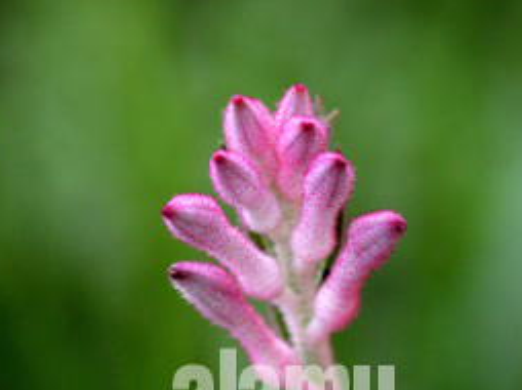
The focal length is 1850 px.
Prompt: What depth does the camera see the tubular pink floret at (354,271) at? Roughly is fine.
Response: 33 centimetres.

Prompt: How far away from the viewer does the spot at (253,132) sit? Roughly is fine.
Response: The depth is 34 centimetres.

Prompt: How far into the scene is the spot at (241,148), counting from the camera? Roughly is fine.
Response: That's 34 centimetres.

Prompt: Depth to the spot at (313,257), please. Roughly is fine.
Response: Looks like 33 centimetres.

Prompt: How far is the spot at (253,196) from me, looking through this camera? Roughly is fine.
Response: 33 centimetres from the camera.

Prompt: Could you work out the distance between the spot at (253,132) and the spot at (313,257)? Roughly is fine.
Response: Around 3 centimetres, point to point.

